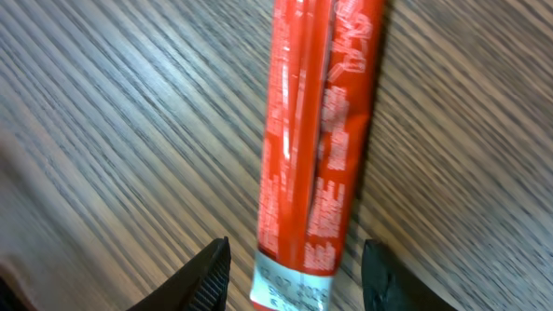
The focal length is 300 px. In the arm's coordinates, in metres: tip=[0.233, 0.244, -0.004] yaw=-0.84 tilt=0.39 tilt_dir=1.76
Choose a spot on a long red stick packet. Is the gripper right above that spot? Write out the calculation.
Long red stick packet: at (328, 6)
Going straight down, the gripper lands at: (294, 253)
Gap right in the picture ≈ 0.009 m
Gap up in the picture ≈ 0.071 m
Picture right, in the arm's axes = (cos(yaw), sin(yaw)) = (cos(-0.84), sin(-0.84)) = (0.667, -0.745)
Picture up, in the arm's axes = (-sin(yaw), cos(yaw)) = (0.745, 0.667)
Move = gap right · picture right + gap up · picture up = 0.009 · (0.667, -0.745) + 0.071 · (0.745, 0.667) = (0.059, 0.041) m
Goal = tip + move = (0.233, 0.244) + (0.059, 0.041) = (0.292, 0.285) m
Length of the move = √(0.059² + 0.041²) = 0.072 m
Lined up (within 0.02 m)? 0.072 ≥ 0.02, so no
